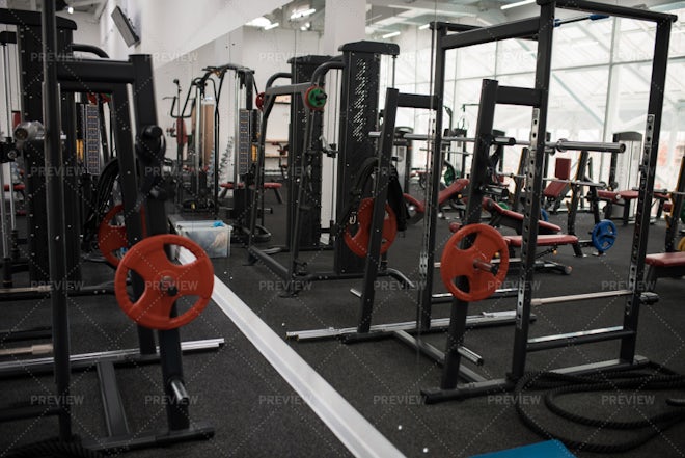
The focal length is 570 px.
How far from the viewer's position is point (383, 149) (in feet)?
9.75

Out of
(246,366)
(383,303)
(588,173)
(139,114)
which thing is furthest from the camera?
(588,173)

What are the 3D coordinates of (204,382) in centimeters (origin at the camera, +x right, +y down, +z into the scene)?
(-63, 71, 262)

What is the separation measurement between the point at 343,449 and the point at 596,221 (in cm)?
527

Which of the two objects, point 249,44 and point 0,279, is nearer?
point 0,279

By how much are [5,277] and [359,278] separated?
2.47 m

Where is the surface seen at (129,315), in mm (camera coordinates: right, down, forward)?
(-675, 273, 1805)

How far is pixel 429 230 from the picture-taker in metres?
2.91

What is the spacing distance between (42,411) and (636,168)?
839 centimetres

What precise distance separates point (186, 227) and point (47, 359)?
213 cm

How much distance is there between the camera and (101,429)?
2176 mm

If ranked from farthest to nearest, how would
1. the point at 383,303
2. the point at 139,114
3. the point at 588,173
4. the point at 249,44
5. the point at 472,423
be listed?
1. the point at 588,173
2. the point at 249,44
3. the point at 383,303
4. the point at 472,423
5. the point at 139,114

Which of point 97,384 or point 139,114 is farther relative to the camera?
point 97,384

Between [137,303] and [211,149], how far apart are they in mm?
5502

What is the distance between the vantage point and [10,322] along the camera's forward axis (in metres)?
3.28

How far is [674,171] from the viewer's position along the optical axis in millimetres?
7996

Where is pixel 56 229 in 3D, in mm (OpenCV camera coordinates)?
(-891, 0, 1776)

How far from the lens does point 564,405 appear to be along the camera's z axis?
2.50 m

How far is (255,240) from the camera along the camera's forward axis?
580 centimetres

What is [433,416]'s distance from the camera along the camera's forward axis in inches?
91.7

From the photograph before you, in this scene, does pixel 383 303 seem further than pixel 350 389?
Yes

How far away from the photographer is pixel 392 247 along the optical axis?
232 inches

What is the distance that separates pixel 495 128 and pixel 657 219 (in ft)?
8.73
